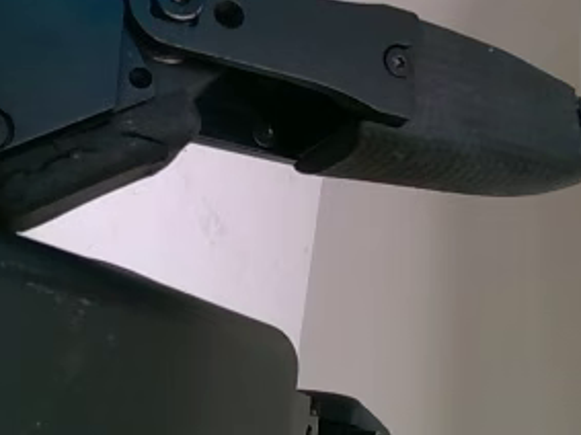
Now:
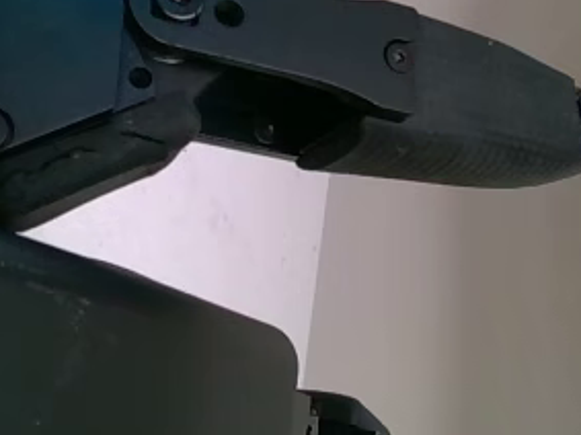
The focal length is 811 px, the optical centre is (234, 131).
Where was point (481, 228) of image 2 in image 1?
[474, 232]
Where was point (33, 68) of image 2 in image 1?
on the gripper
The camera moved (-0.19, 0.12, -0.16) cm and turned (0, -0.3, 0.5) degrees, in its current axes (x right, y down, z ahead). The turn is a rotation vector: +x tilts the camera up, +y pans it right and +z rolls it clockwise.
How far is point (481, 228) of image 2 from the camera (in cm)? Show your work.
In image 1: (474, 232)
Lens distortion: small
Corrected for the turn = (474, 232) rotated by (0, 0.3, -0.5) degrees = (479, 230)
Parallax in x = 479 - 481 = -2 px, too small to triangulate
Depth: about 74.3 cm
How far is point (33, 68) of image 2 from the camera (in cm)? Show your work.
In image 1: it moves with the camera, so can't triangulate
Depth: about 8.2 cm
